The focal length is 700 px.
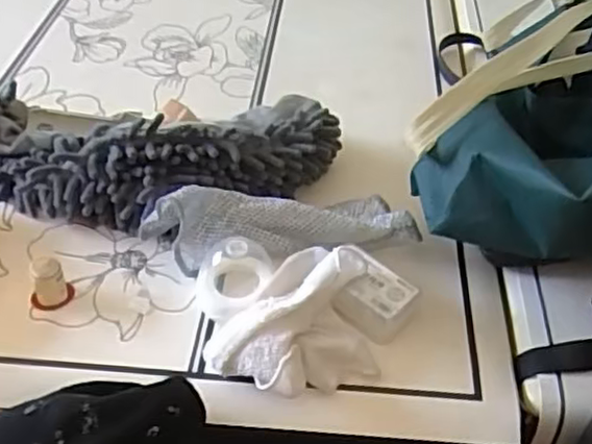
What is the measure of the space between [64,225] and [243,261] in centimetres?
15.8

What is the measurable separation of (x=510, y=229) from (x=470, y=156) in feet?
0.20

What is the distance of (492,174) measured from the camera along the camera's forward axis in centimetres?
48.5

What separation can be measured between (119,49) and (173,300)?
14.92 inches

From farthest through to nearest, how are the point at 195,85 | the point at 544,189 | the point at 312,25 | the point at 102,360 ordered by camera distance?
the point at 312,25 → the point at 195,85 → the point at 102,360 → the point at 544,189

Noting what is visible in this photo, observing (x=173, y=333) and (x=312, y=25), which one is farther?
(x=312, y=25)

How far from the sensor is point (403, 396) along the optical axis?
0.49 metres

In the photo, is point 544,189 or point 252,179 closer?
point 544,189

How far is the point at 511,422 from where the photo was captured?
0.48 m

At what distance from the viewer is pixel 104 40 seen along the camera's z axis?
81.3 centimetres

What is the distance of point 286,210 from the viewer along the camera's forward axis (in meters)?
0.56

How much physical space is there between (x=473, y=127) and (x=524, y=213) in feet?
0.26

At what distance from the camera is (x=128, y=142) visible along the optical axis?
0.57 metres

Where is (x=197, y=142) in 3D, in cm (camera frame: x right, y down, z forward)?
(-8.0, -6.6, 57.8)

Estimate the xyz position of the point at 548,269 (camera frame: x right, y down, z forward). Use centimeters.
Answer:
(21.6, 4.1, 58.0)

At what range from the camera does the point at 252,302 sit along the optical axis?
506mm

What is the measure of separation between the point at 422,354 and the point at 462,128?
0.567ft

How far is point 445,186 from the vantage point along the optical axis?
509mm

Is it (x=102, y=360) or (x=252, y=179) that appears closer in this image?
(x=102, y=360)

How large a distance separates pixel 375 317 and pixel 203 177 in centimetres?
18.2

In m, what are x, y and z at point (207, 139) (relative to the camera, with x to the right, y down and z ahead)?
(-0.072, -0.068, 0.578)

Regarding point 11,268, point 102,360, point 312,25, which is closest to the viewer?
point 102,360

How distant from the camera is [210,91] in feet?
2.50
